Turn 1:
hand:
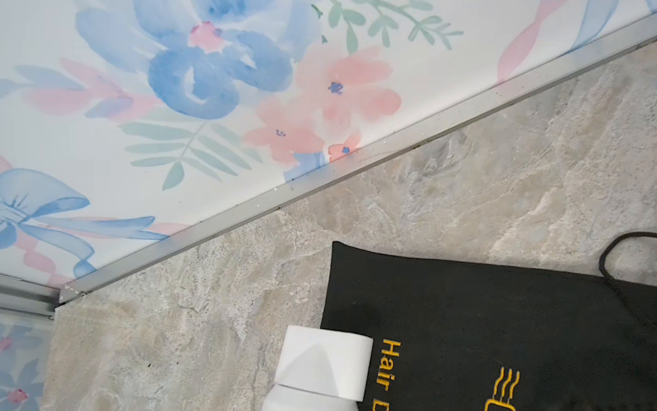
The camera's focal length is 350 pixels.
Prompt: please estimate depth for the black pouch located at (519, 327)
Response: about 21.1 cm

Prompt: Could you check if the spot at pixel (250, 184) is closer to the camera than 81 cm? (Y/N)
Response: Y

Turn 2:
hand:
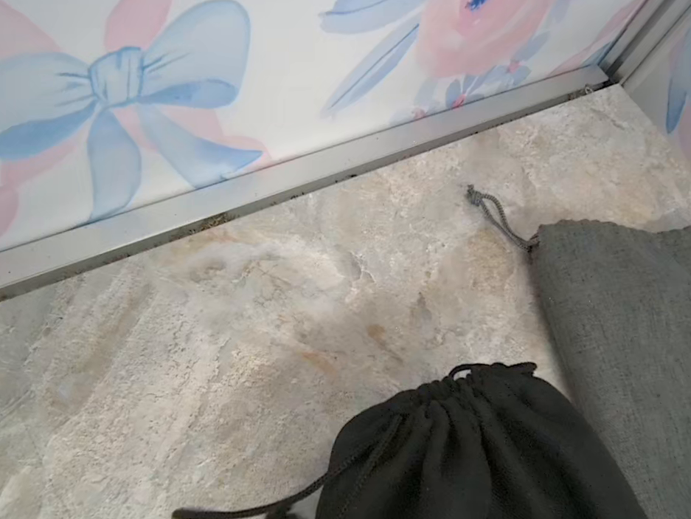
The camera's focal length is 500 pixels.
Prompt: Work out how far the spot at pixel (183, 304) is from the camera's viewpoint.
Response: about 28.1 cm

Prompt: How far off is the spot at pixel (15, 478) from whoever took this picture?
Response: about 21.6 cm

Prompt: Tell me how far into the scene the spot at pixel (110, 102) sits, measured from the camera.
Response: about 25.7 cm

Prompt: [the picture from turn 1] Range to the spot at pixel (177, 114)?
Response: about 32.8 cm

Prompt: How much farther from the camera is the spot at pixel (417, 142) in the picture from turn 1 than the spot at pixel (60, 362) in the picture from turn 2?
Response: 8.0 cm

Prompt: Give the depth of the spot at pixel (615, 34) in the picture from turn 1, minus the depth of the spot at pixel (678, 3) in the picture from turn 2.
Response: -20.2 cm

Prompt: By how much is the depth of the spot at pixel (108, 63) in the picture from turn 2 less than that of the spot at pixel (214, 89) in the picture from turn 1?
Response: 7.1 cm

